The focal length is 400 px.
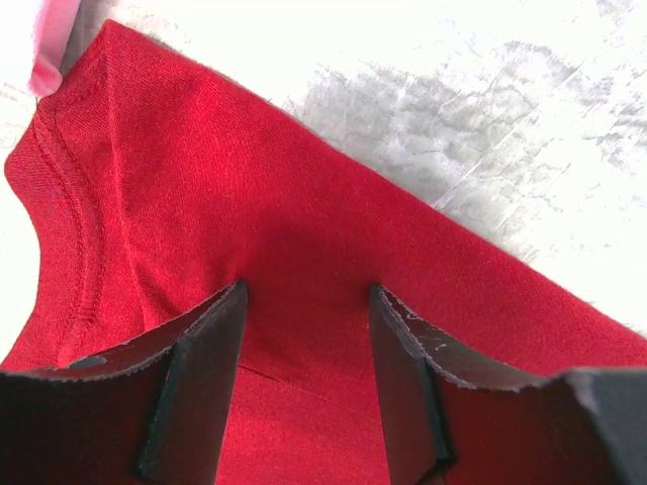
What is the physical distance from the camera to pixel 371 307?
140 millimetres

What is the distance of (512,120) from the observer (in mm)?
131

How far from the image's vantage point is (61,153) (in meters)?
0.134

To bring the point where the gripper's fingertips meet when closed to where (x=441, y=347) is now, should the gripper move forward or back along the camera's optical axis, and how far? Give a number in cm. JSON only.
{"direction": "back", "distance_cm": 6.3}

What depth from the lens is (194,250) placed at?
0.145 meters

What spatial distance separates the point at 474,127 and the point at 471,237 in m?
0.038

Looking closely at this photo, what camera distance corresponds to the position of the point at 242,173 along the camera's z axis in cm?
13.4

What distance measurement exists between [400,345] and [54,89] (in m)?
0.127

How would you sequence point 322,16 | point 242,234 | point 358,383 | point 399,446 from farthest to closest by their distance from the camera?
point 358,383 > point 242,234 > point 322,16 > point 399,446

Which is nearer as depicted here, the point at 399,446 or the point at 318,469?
the point at 399,446

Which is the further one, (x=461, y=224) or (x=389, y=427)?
(x=461, y=224)

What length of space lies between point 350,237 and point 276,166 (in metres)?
0.036

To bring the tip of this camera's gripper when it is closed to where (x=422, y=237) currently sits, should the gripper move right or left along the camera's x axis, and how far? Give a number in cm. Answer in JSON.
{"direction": "right", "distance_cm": 4.2}

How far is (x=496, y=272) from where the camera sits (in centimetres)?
14.6

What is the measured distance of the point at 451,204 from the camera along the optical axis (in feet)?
0.464

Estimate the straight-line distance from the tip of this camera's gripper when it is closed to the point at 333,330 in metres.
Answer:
0.020

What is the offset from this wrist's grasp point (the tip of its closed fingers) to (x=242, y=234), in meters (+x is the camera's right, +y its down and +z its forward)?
(-0.023, -0.021, -0.007)

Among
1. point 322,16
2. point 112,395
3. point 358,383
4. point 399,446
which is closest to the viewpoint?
point 112,395

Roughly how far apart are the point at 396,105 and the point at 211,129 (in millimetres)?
61

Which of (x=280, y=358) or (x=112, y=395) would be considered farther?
(x=280, y=358)

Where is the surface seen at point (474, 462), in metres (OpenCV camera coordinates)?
(0.022, 0.031, 0.056)

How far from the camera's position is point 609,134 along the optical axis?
0.132 metres

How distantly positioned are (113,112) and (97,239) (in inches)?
1.90

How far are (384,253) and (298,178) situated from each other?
4.1 centimetres

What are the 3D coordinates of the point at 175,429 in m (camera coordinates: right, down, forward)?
(-0.031, 0.039, 0.082)

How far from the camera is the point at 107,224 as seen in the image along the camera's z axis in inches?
5.69

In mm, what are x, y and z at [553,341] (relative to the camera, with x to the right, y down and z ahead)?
(92, 38, 155)
